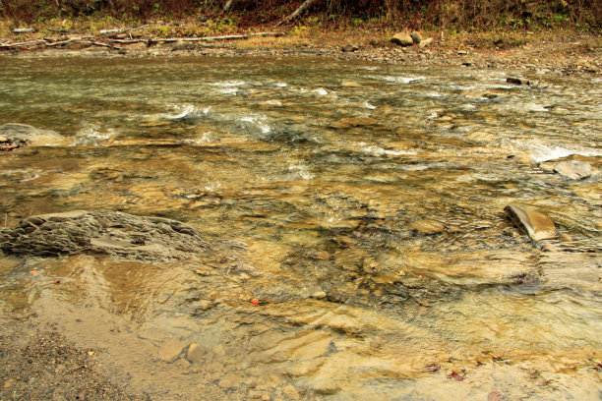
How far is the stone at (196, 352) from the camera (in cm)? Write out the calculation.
Edges: (199, 344), (189, 361)
Actual size ~ 9.6 cm
Size in the image = sqrt((199 - 189)**2 + (361 - 344)**2) = 20 px
Focal length ~ 400 px
Depth = focal length * actual size / size in the image = 400 * 9.6 / 20 = 192.0 cm
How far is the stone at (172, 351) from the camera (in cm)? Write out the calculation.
Edges: (160, 359), (185, 342)
Actual size ~ 14.7 cm
Size in the image = sqrt((185 - 160)**2 + (359 - 342)**2) = 30 px
Depth = focal length * actual size / size in the image = 400 * 14.7 / 30 = 196.0 cm
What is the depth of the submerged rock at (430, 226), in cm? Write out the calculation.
Edges: (411, 224), (444, 229)
Actual size ~ 26.5 cm
Size in the image = sqrt((444 - 411)**2 + (229 - 224)**2) = 33 px
Depth = focal length * actual size / size in the image = 400 * 26.5 / 33 = 321.2 cm
